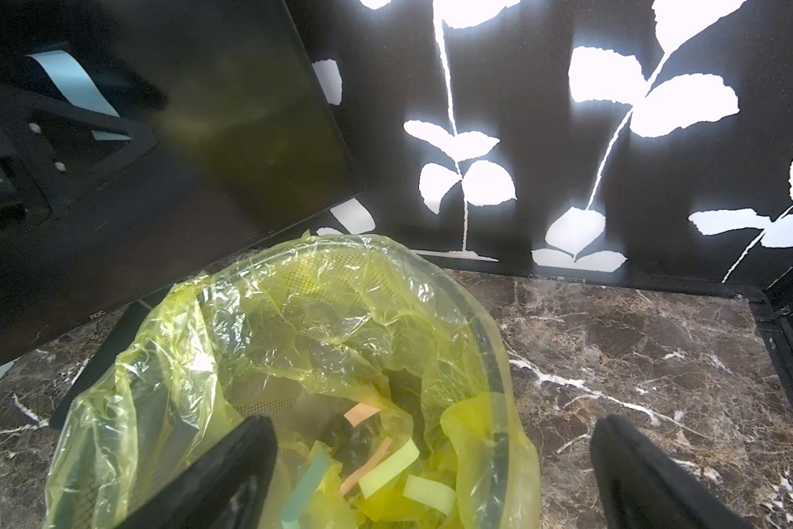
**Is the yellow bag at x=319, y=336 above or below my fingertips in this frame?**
above

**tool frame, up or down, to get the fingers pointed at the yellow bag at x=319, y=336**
down

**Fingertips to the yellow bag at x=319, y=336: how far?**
0.242 meters

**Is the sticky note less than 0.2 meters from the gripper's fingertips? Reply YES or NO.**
NO

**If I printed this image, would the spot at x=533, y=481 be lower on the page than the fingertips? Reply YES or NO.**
YES

